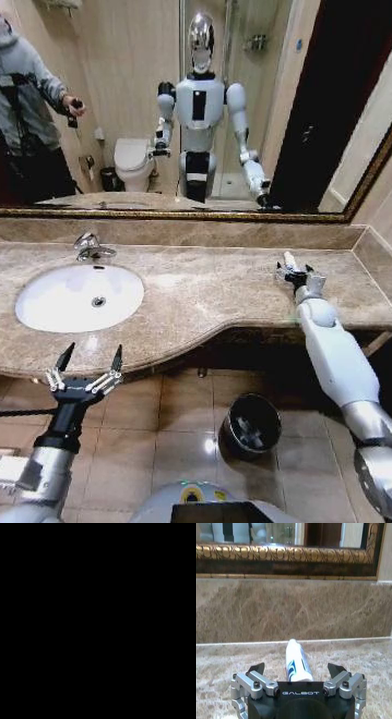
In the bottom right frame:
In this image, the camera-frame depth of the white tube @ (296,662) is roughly 8 inches.
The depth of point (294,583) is 13 inches.
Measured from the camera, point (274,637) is 14 inches away.
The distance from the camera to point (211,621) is 13 inches.
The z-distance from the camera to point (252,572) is 12 inches.
